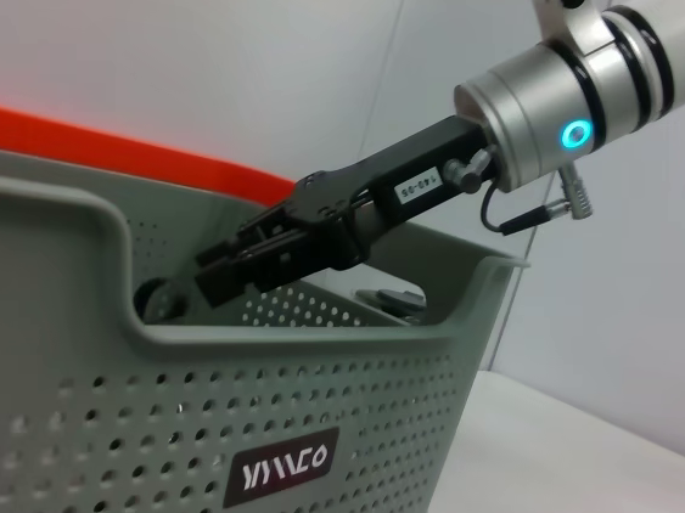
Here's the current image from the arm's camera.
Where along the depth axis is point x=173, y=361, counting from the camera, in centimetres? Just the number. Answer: 22.4
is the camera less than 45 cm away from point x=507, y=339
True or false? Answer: False.
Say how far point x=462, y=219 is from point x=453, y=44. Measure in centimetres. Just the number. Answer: 19.5
